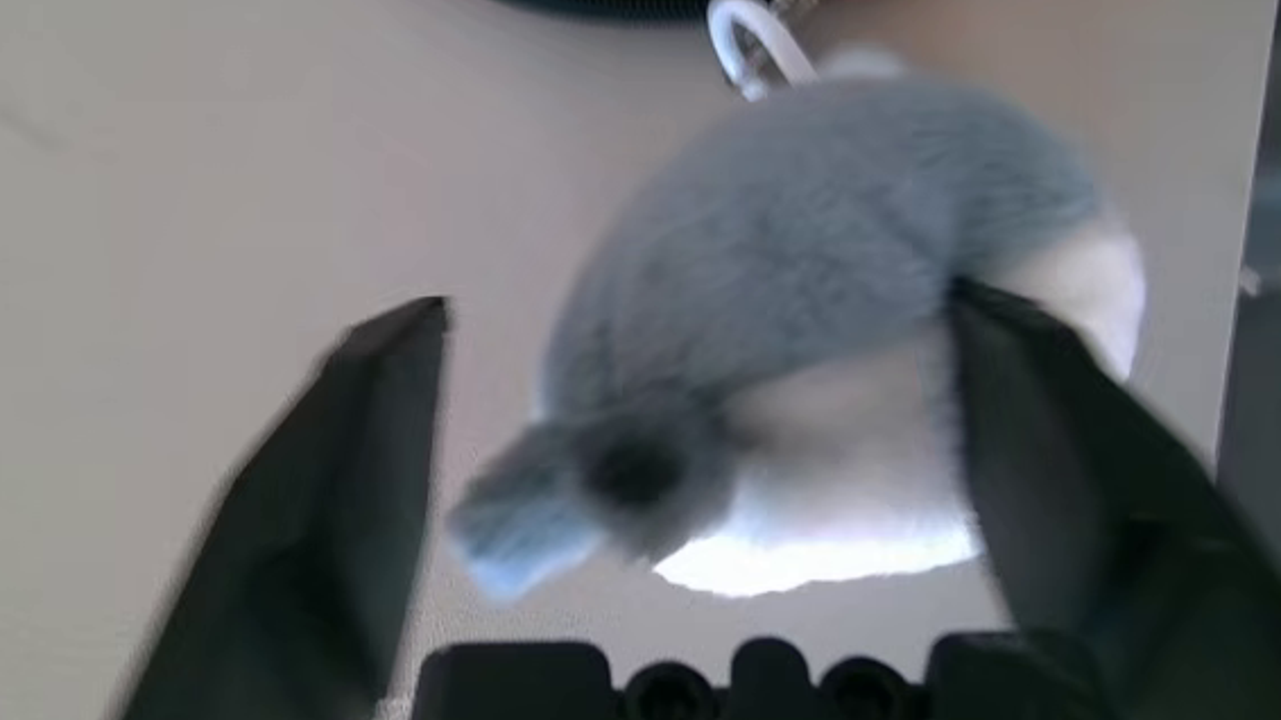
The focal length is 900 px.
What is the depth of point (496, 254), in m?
0.186
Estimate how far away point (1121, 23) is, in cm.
19.4
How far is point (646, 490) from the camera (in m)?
0.111
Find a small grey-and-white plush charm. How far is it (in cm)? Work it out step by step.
Position in the image: (745, 429)
Edges: (611, 229), (974, 532)
Size in pixels = √((974 - 611)² + (532 - 229)²) = 473 px
Actual size ≈ 6.2 cm
Depth = focal length · actual size / size in pixels = 900 · 6.2 / 473 = 11.8 cm
